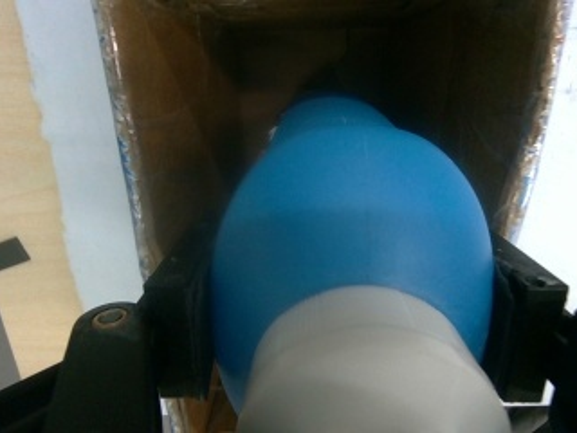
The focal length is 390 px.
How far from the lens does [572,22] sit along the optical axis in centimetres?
23.4

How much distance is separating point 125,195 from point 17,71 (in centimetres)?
10.2

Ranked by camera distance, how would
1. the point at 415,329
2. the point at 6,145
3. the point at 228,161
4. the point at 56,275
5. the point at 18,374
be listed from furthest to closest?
the point at 18,374 → the point at 56,275 → the point at 6,145 → the point at 228,161 → the point at 415,329

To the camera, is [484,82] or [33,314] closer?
[484,82]

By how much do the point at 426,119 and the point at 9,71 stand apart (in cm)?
25.9

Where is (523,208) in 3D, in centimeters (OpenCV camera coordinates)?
(6.1, -0.2, 10.0)

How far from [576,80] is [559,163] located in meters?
0.053

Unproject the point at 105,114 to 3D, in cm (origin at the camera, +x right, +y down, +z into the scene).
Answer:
(-11.9, -6.6, 25.5)

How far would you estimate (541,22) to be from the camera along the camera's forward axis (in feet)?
0.283

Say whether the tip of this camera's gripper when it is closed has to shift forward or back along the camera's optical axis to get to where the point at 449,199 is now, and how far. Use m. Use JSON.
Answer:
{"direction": "back", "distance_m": 0.041}

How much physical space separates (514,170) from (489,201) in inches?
0.41

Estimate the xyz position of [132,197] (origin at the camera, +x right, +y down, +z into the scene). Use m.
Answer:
(-0.040, -0.005, 0.100)

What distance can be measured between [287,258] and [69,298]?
30.1 cm

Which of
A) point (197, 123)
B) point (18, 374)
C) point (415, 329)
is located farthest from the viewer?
point (18, 374)

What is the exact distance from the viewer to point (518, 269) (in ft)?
0.247

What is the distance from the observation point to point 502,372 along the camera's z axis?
7.5 centimetres

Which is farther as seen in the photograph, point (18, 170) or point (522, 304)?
point (18, 170)

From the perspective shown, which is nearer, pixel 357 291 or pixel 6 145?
pixel 357 291

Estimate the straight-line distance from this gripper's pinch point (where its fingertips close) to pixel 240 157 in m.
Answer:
0.134

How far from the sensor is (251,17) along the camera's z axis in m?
0.177

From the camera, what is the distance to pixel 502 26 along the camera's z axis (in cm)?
10.0

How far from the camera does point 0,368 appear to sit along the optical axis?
0.334 meters

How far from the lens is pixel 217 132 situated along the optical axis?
0.176 m

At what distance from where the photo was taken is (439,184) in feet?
0.235

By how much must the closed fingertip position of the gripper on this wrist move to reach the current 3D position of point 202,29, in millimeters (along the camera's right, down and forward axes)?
(-45, -79, 40)

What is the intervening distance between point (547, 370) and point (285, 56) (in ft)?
0.696

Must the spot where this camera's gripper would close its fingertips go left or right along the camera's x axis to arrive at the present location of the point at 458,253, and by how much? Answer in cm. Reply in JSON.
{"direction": "right", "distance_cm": 1.9}
